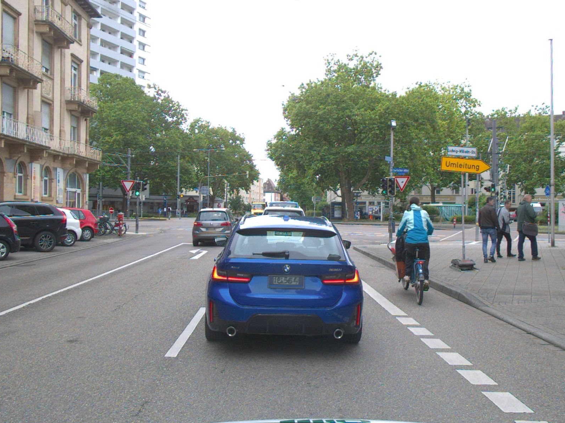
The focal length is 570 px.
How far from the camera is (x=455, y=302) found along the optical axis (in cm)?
983

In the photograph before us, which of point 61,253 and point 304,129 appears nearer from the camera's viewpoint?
point 61,253

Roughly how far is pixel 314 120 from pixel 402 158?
11509 mm

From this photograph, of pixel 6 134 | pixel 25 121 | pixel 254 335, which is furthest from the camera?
pixel 25 121

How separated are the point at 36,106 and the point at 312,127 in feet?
129

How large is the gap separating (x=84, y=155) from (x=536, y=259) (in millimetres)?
32177

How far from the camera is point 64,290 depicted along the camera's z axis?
11.2 metres

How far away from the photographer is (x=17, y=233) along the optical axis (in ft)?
57.5

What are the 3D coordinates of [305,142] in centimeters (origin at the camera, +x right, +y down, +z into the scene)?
(279, -801, 6911)

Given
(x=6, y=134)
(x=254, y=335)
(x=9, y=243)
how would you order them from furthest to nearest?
(x=6, y=134), (x=9, y=243), (x=254, y=335)

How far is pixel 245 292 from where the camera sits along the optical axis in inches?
227

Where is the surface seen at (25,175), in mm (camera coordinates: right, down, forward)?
(-14725, -1980, 33004)

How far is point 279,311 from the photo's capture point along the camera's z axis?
18.6 feet

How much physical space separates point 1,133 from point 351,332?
2672 cm

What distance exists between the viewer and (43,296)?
10339mm

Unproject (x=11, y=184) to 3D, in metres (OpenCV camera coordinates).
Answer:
(-14.55, -1.36, 30.94)

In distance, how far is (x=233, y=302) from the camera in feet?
19.2

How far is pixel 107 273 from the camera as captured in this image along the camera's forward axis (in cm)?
1392

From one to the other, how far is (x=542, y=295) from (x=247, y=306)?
6292 mm

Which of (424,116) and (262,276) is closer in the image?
(262,276)

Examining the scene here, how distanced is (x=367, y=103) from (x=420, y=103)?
647 cm

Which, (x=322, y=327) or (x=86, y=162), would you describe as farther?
(x=86, y=162)

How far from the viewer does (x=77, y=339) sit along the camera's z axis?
6843 millimetres
